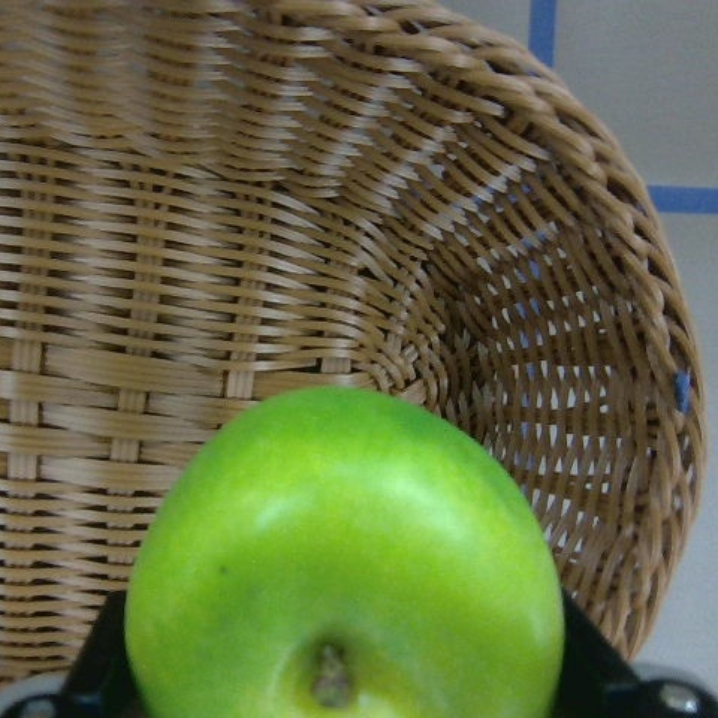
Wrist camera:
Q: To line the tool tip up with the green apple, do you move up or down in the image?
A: up
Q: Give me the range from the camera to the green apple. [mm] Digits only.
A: 121
